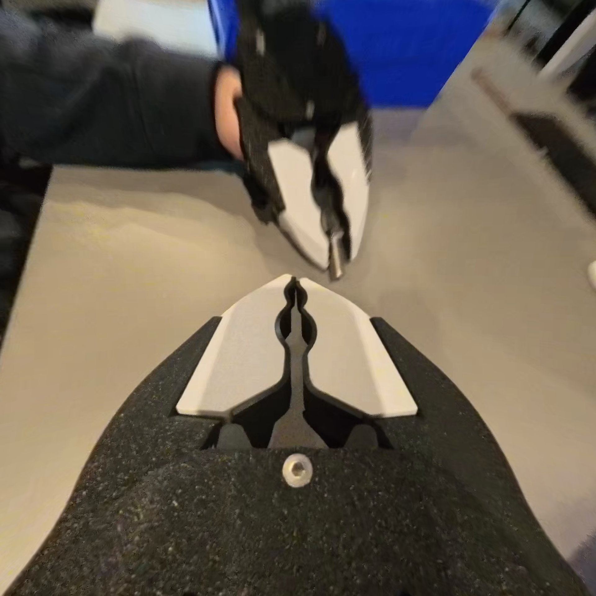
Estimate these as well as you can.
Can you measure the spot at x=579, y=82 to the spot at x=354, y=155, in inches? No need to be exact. Best guess: 99 inches.
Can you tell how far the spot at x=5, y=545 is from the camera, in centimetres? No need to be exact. About 12 centimetres.
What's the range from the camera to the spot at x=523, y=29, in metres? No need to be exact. It's 2.80 metres away.
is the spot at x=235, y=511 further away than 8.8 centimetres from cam Nope.
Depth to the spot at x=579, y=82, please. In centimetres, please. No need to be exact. Estimated at 155 centimetres.
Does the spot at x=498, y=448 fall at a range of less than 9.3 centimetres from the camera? Yep.
